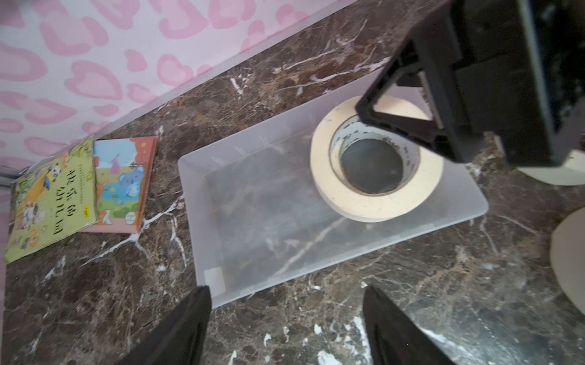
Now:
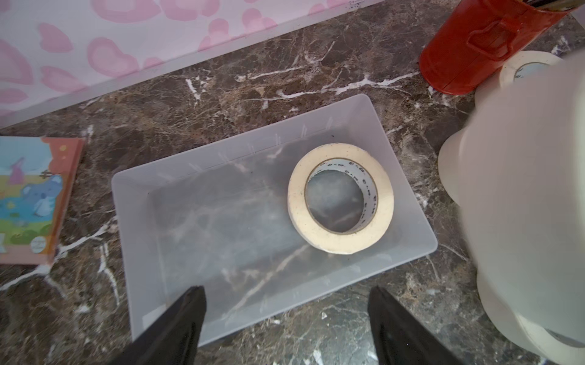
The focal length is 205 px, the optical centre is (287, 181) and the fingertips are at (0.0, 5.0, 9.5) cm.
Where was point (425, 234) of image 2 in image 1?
[473, 197]
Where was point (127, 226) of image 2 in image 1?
[191, 202]
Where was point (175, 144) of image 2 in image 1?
[223, 134]
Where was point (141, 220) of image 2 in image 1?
[200, 198]
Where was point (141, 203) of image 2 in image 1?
[200, 184]
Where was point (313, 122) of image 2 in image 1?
[344, 98]
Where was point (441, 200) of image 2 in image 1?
[499, 168]
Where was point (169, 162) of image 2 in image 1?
[219, 146]
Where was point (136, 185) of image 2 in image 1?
[195, 167]
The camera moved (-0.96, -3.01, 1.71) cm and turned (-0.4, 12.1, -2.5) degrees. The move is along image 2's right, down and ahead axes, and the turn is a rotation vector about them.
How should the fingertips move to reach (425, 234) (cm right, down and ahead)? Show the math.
Same point in image 1: (473, 197)
Lens distortion: small, but non-square pixels can throw off triangulation
Estimated depth ≈ 20.1 cm
Right of the camera ≈ 13.6 cm
Down from the camera ≈ 4.9 cm
From the fingertips = (right, down, depth) − fingertips = (13.6, 4.9, 20.1) − (0.0, 5.0, 9.5) = (13.6, -0.1, 10.6) cm
Would closing now pinch that exact spot? no
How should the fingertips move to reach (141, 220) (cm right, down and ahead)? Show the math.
Same point in image 1: (200, 198)
Lens distortion: small
Corrected for the turn = (200, 198) rotated by (0.4, -12.1, 2.5) degrees = (142, 193)
Shift in y = 193 − 220 = -27 px
Pixels from centre = 193 − 181 = 12 px
Depth = (focal length × move down − pixels from centre × move ahead) ÷ shift = (205 × (-3.01) − 12 × 1.71) ÷ (-27) = (-617.05 − 20.52) ÷ (-27) = -637.57 ÷ (-27) = 23.6 cm
Right of the camera ≈ -16.7 cm
Down from the camera ≈ 4.2 cm
From the fingertips = (right, down, depth) − fingertips = (-16.7, 4.2, 23.6) − (0.0, 5.0, 9.5) = (-16.7, -0.8, 14.1) cm
Would closing now pinch that exact spot? no
